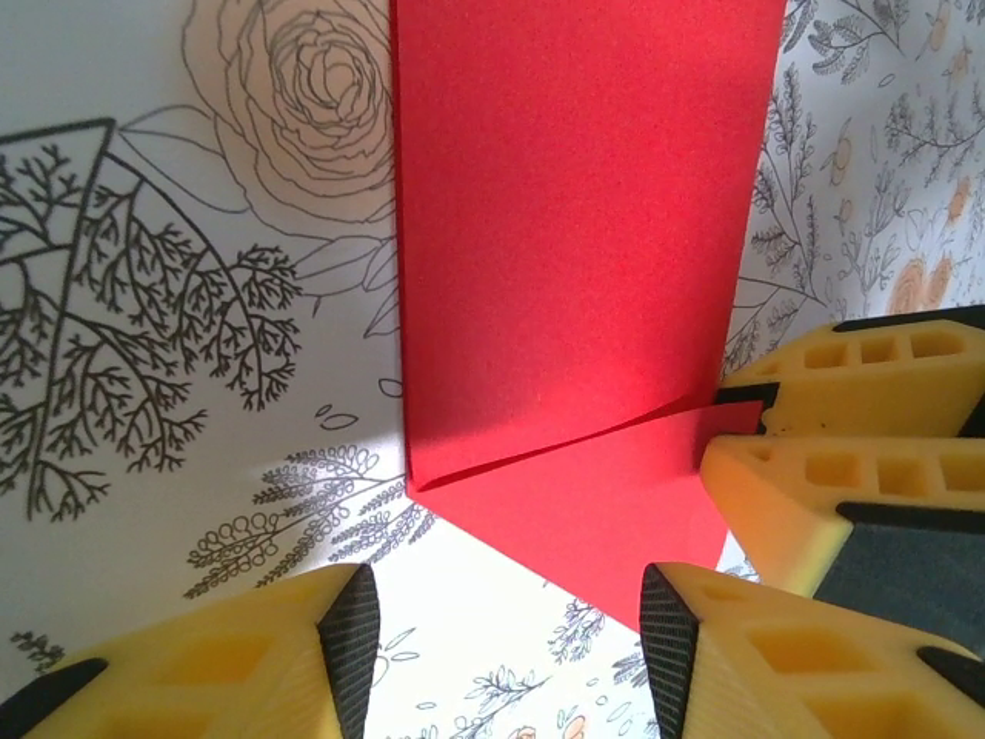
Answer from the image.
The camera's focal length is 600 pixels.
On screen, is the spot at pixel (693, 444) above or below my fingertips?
In the picture, the spot at pixel (693, 444) is above the fingertips.
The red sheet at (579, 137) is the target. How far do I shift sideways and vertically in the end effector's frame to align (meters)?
It's 0.013 meters right and 0.062 meters up.
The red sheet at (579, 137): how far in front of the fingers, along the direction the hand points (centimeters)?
About 4.7 centimeters, forward only.
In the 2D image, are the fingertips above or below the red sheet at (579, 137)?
The fingertips appear below the red sheet at (579, 137) in the 2D image.
